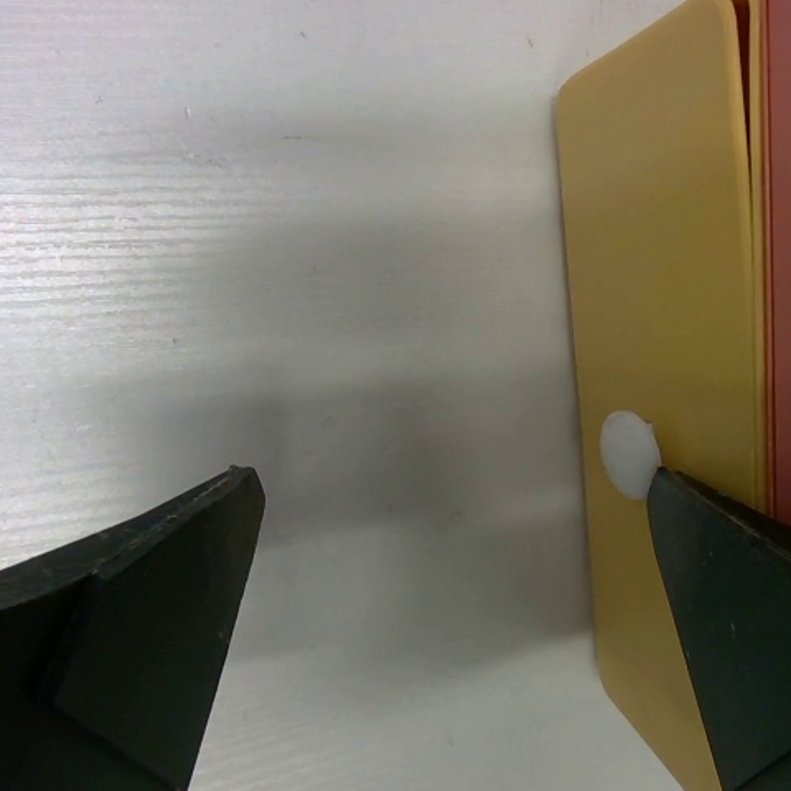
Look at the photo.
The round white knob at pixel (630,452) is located 43 mm from the end effector's fingertips.
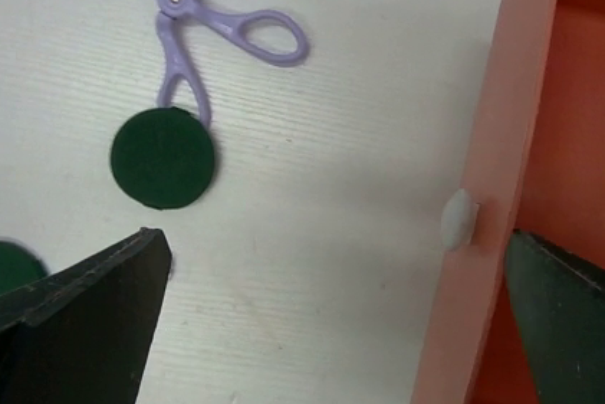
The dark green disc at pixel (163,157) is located 163 mm from the end effector's fingertips.
